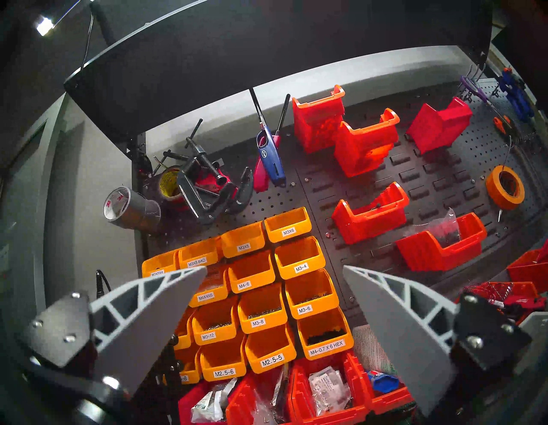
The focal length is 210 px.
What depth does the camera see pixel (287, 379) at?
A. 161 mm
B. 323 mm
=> B
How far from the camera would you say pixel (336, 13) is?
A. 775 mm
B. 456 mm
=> B
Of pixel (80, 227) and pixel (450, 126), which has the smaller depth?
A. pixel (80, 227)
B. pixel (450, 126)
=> B
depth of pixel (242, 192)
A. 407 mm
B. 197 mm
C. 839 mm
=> A
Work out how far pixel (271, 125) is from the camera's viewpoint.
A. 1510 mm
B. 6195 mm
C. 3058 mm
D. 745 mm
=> D
